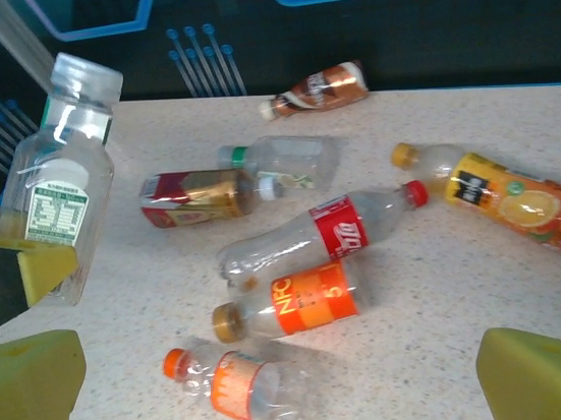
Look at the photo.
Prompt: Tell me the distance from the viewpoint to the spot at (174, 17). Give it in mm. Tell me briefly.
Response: Roughly 636 mm.

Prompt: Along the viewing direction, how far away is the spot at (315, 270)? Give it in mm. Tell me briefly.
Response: The depth is 396 mm.

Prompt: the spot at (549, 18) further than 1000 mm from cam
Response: No

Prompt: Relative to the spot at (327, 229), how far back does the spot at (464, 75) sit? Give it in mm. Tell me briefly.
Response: Estimated 144 mm.

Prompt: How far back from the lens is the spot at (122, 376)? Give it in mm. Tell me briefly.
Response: About 452 mm.

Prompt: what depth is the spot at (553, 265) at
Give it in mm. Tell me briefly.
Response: 390 mm or so.

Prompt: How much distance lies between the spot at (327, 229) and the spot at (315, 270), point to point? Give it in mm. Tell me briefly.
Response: 50 mm or so.

